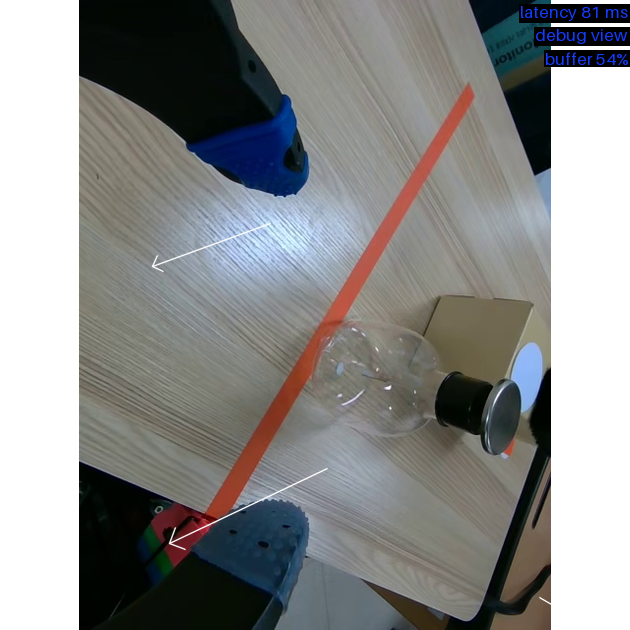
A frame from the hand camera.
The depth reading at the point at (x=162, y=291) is 25.7 cm.
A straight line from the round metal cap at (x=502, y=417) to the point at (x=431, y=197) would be 26.4 cm long.
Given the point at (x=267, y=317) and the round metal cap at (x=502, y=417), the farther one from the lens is the point at (x=267, y=317).
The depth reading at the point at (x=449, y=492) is 49.3 cm.
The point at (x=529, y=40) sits 49.0 cm from the camera.
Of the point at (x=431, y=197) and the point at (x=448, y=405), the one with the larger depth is the point at (x=431, y=197).
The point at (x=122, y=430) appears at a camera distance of 24.9 cm.
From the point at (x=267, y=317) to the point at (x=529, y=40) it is 50.8 cm.
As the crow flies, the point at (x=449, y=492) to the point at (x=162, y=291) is 43.9 cm.
